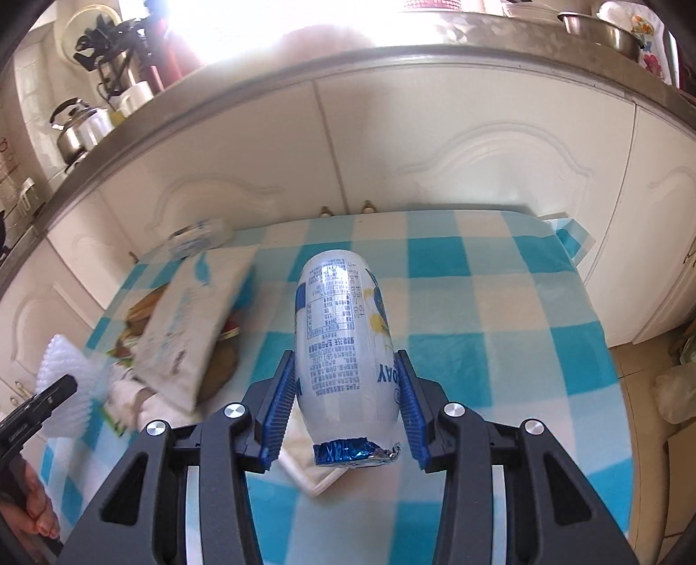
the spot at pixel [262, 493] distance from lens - 11.9 centimetres
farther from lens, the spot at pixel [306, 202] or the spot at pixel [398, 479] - the spot at pixel [306, 202]
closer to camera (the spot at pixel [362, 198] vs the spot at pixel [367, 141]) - the spot at pixel [367, 141]
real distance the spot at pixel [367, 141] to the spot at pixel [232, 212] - 20.1 centimetres
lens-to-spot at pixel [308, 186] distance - 30.7 centimetres
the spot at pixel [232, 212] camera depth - 34.2 centimetres
